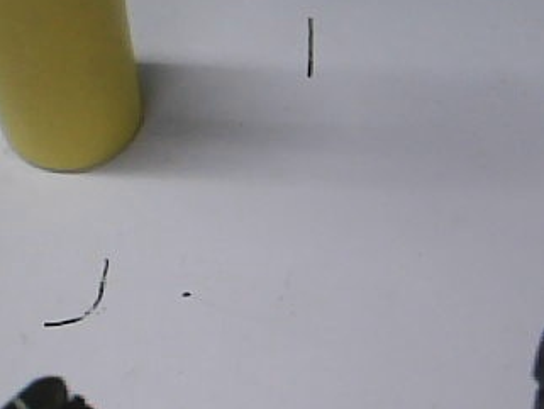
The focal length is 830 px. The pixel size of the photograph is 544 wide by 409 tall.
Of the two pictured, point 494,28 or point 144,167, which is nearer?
point 144,167

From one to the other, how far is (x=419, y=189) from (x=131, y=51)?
139 millimetres

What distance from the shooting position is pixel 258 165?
1.231 ft

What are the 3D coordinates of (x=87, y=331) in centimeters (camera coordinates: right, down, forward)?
(-7.3, 5.0, 33.1)

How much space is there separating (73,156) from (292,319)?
117mm

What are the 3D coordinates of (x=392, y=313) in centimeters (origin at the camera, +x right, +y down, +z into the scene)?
(4.9, 4.4, 34.0)

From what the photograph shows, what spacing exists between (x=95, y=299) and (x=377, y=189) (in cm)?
13.0

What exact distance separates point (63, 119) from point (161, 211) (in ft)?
0.185

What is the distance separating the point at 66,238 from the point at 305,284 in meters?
0.102

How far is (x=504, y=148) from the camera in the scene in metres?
0.384

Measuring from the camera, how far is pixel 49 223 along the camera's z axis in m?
0.356

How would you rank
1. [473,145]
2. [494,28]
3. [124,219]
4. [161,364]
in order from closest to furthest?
1. [161,364]
2. [124,219]
3. [473,145]
4. [494,28]

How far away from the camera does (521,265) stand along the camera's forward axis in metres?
0.353

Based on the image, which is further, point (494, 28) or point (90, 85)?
point (494, 28)

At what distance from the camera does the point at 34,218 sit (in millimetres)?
357

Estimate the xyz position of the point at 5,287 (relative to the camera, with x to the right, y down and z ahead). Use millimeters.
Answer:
(-107, 33, 340)

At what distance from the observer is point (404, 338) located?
334mm

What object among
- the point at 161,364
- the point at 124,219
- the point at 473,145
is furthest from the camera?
the point at 473,145

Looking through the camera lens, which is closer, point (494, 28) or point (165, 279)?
point (165, 279)

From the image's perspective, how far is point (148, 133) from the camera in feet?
1.252

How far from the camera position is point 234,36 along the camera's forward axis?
16.29 inches

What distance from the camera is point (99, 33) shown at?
30.9 cm
